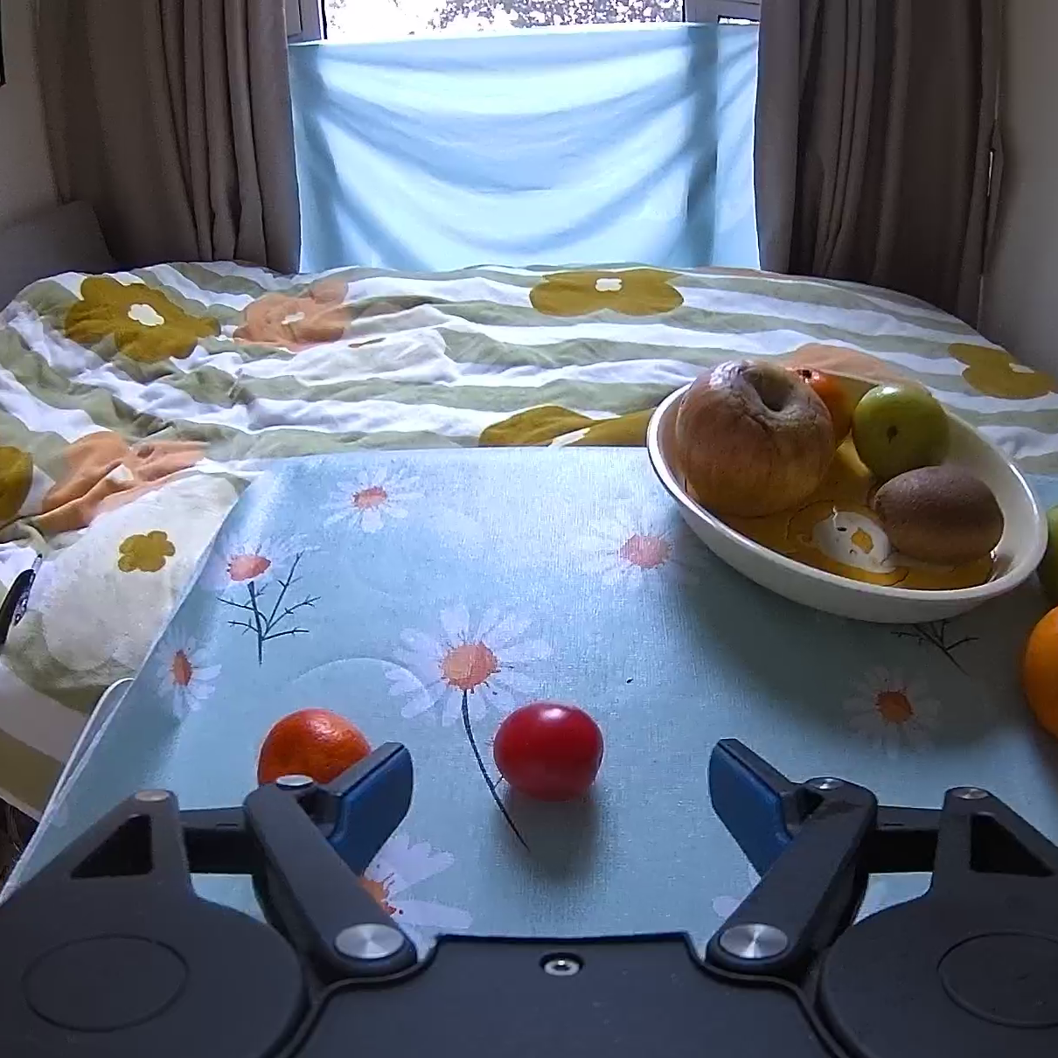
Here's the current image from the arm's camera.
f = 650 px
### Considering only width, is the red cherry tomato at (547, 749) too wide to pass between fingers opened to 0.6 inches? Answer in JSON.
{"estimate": true}

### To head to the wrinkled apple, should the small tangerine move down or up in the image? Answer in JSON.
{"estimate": "up"}

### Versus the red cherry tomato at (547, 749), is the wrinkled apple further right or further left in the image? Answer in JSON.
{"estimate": "right"}

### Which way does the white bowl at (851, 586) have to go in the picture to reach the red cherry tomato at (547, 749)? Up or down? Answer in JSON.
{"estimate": "down"}

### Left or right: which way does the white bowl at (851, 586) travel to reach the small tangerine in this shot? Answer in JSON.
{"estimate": "left"}

